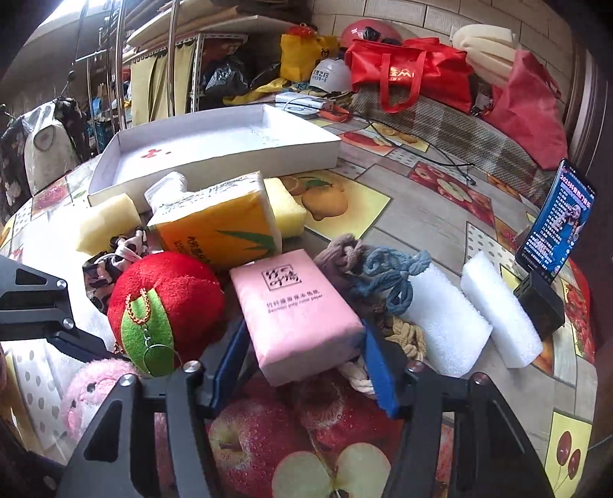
Operator: The point at (284, 326) or the point at (420, 225): which one is nearer the camera?
Robot: the point at (284, 326)
Operator: So how far away from us is the point at (189, 175) in this picture?
Robot: 201 millimeters
Operator: From this vantage point, how far off is the point at (117, 359)?
Robot: 90 millimeters
Operator: Looking at this photo, what's the depth of the point at (140, 343)?
Robot: 82 millimeters
